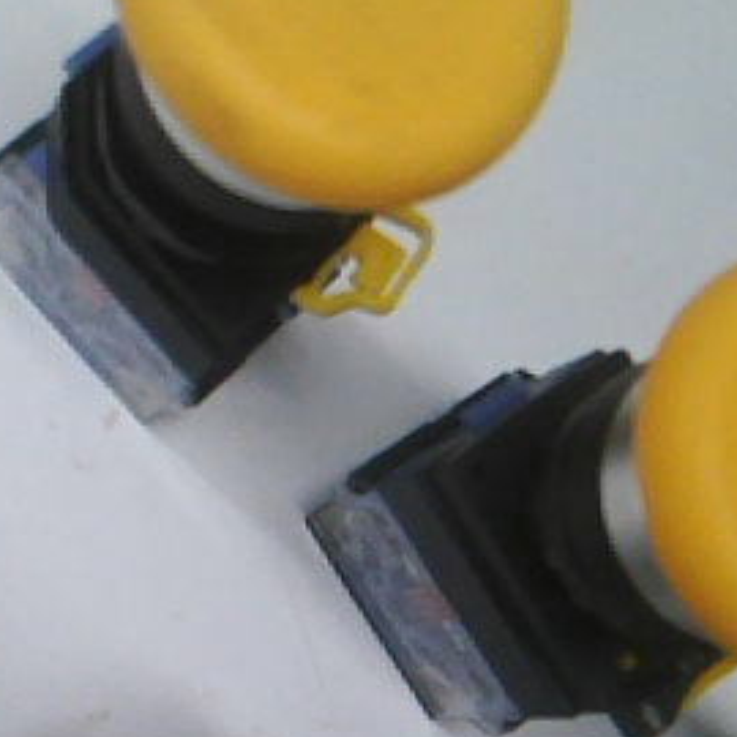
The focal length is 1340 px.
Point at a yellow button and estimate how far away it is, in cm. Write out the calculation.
Pixel: (358, 88)
Edges: (156, 88), (547, 88)
Apparent size = 547 - 156 = 391 px
True size ~ 3.2 cm
Depth = focal length * true size / apparent size = 1340 * 3.2 / 391 = 11.0 cm
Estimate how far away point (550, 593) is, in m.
0.142
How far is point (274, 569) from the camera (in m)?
0.176
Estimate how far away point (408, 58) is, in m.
0.104
